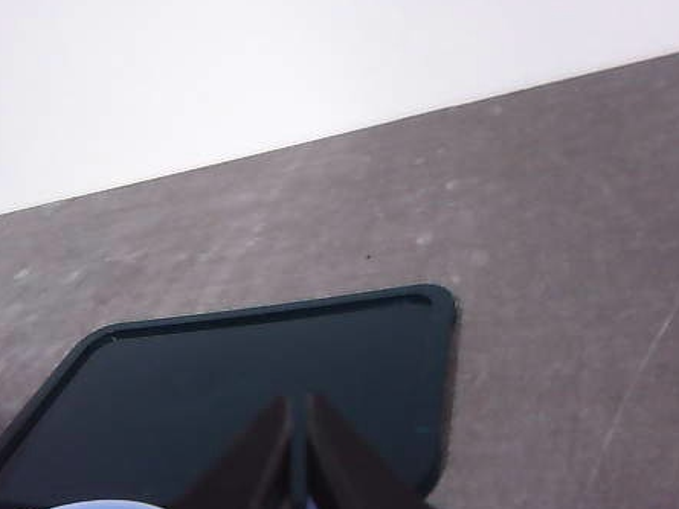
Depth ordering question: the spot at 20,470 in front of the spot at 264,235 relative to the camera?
yes

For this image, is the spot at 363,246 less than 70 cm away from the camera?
yes

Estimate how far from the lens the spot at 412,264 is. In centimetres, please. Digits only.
46.0

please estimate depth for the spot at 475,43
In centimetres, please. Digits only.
69.3

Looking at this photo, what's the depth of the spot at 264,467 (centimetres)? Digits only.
9.3

